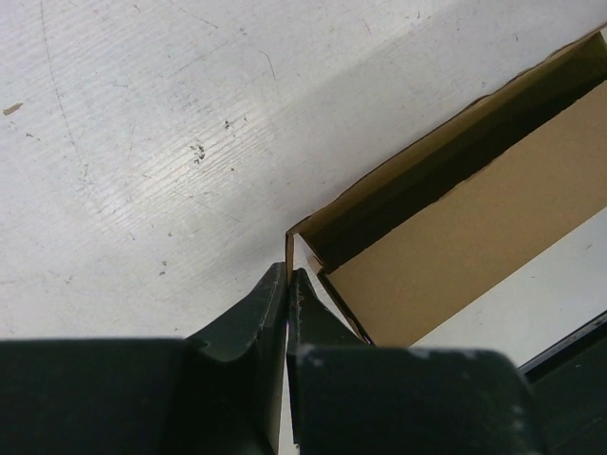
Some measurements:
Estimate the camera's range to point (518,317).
I'd estimate 286 mm.

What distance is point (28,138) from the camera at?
Maybe 225 mm.

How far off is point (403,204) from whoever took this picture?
The camera is 262 mm from point (403,204).

